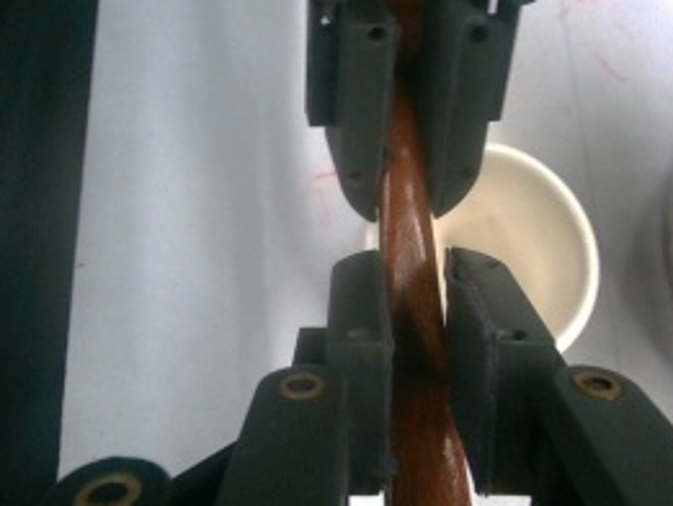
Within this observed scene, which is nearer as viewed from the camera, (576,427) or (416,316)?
(576,427)

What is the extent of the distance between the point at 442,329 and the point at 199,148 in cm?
14.8

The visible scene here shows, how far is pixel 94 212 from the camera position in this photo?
0.664 ft

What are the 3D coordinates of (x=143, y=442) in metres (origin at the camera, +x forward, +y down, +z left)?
(0.184, 0.062, 0.063)

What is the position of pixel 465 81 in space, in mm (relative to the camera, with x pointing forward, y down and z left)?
(104, -32, -24)

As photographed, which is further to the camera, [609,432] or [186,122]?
[186,122]

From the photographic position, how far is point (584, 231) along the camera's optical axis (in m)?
0.15

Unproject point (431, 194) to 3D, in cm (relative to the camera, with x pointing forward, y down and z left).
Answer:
(9.9, -1.0, -1.7)

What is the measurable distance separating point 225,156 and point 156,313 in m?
0.06

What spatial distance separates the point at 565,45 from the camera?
0.822ft

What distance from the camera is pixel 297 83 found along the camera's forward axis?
227 mm

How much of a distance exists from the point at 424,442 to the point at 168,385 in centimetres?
12.5

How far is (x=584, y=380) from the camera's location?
0.223ft

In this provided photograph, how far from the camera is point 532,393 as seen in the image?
72 mm

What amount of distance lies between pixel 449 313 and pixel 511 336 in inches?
0.70

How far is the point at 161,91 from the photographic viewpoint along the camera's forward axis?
0.22 m

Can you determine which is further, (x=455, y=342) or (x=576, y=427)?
(x=455, y=342)

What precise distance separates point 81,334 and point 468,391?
0.15 metres

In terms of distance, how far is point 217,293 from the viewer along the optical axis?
201 millimetres

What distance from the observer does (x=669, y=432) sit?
0.192 feet

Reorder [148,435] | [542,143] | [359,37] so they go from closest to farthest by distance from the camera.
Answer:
[359,37], [148,435], [542,143]

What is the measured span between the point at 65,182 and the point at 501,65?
240 millimetres

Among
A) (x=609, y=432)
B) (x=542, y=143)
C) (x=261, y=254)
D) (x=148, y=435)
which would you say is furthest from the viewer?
(x=542, y=143)
